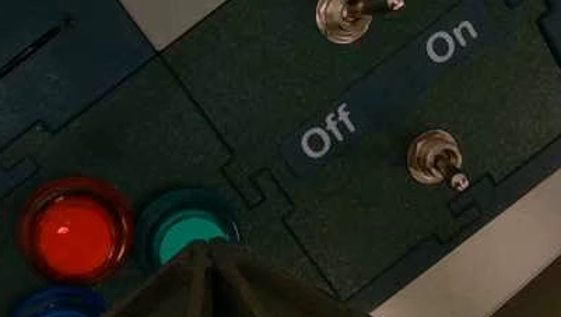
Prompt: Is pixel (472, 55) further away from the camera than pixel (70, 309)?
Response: Yes

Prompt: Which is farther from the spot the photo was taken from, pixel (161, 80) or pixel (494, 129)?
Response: Pixel (494, 129)

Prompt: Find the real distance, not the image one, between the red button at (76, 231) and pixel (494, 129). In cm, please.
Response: Approximately 13.2 centimeters

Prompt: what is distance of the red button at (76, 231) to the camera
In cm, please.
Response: Approximately 15.9 centimeters

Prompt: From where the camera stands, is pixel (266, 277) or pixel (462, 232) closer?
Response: Pixel (266, 277)

